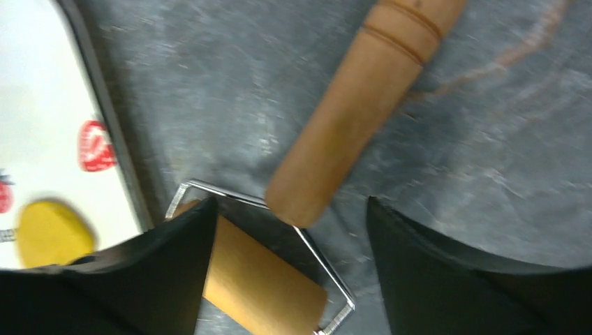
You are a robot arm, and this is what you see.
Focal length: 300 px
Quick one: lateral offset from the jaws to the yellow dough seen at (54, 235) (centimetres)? left 17.5 cm
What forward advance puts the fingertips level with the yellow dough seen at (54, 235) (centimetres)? 1.9 cm
